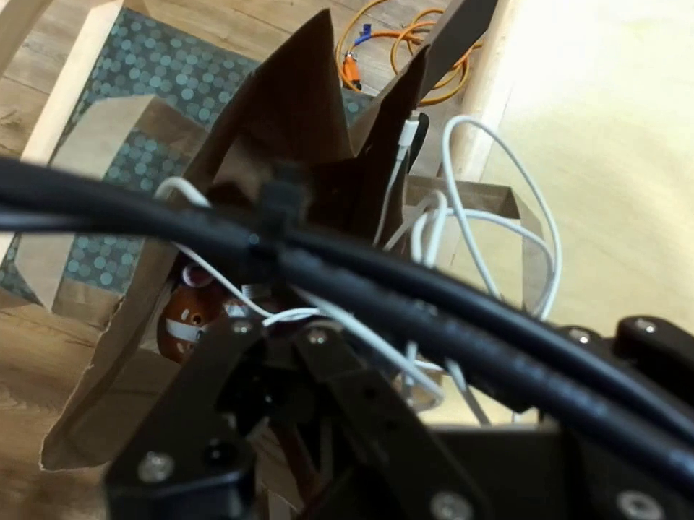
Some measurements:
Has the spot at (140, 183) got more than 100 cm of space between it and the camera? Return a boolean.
false

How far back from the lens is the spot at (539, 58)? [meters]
0.401 m

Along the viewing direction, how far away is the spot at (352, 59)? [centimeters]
118.5 cm

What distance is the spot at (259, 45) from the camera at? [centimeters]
116.1 cm

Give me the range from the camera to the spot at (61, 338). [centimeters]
107.7 cm

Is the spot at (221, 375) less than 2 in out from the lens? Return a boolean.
false

